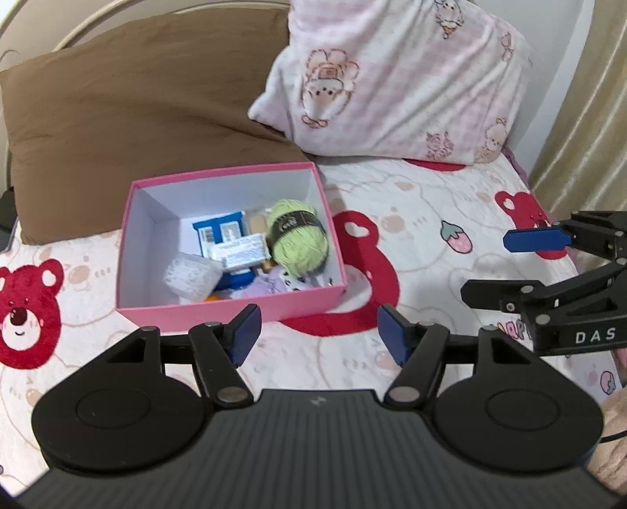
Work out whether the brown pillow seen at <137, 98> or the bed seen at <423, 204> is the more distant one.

bed

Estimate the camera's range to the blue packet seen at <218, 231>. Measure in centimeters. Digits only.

44.3

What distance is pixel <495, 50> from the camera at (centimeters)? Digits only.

43.3

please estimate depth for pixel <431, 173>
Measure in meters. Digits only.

0.593

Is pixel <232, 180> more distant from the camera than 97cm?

no

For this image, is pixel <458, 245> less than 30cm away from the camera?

no

